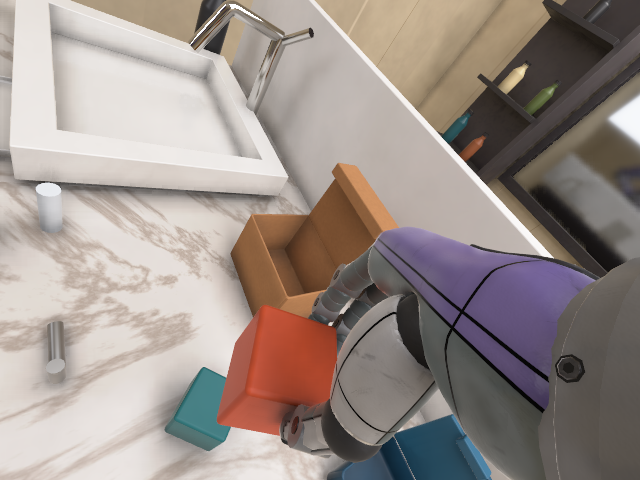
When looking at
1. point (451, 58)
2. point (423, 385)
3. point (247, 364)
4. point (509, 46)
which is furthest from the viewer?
point (451, 58)

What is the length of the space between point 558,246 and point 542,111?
0.731 m

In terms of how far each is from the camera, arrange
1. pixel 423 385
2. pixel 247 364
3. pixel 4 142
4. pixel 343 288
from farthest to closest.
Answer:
1. pixel 4 142
2. pixel 343 288
3. pixel 247 364
4. pixel 423 385

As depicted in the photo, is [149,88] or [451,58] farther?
[451,58]

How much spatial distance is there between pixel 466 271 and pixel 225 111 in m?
0.691

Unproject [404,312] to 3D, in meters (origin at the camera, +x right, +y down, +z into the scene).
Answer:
(0.024, 0.021, 0.087)

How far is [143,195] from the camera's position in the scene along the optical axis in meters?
0.444

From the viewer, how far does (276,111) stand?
0.712m

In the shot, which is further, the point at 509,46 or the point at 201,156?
the point at 509,46

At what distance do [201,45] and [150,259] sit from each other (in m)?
0.366

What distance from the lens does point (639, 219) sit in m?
1.398

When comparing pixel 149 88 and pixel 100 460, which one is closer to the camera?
pixel 100 460

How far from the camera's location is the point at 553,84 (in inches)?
57.79

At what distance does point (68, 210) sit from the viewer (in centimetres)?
37.4

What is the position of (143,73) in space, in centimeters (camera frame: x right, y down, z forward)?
(-35.6, -33.6, 61.2)

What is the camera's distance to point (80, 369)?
0.286 meters

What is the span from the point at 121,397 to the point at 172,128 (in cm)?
44.7

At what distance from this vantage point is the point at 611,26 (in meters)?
1.402

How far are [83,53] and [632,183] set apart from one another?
2.071 metres

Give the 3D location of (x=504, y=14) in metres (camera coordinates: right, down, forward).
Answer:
(1.103, -1.348, 1.815)

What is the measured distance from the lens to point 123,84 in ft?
1.833

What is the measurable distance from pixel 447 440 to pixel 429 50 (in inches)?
85.45

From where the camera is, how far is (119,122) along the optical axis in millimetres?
494
